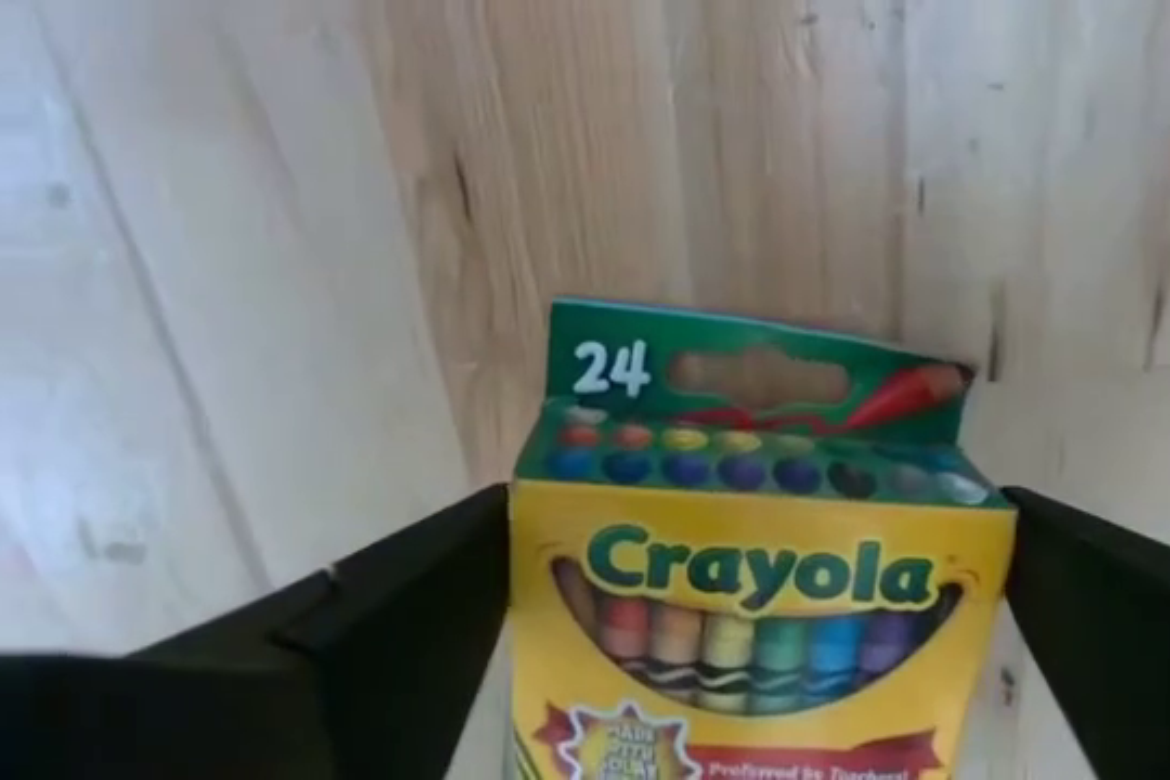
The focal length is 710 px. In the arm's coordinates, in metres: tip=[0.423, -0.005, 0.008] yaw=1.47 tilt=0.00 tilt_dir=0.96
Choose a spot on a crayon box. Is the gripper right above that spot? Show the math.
Crayon box: pixel (761, 549)
Where the gripper would land: (760, 513)
Gap right in the image ≈ -0.002 m
Gap up in the image ≈ 0.006 m, ignoring height (the point only appears below the landing spot because of the viewpoint)
Image right, in the arm's axes = (cos(yaw), sin(yaw)) = (cos(1.47), sin(1.47)) = (0.101, 0.995)
Image up, in the arm's axes = (-sin(yaw), cos(yaw)) = (-0.995, 0.101)
Move = gap right × image right + gap up × image up = -0.002 × (0.101, 0.995) + 0.006 × (-0.995, 0.101) = (-0.006, -0.001) m
Goal = tip + move = (0.423, -0.005) + (-0.006, -0.001) = (0.417, -0.006) m
Distance to move = √((-0.006)² + (-0.001)²) = 0.006 m
Lined up (within 0.02 m)? 0.006 < 0.02, so yes
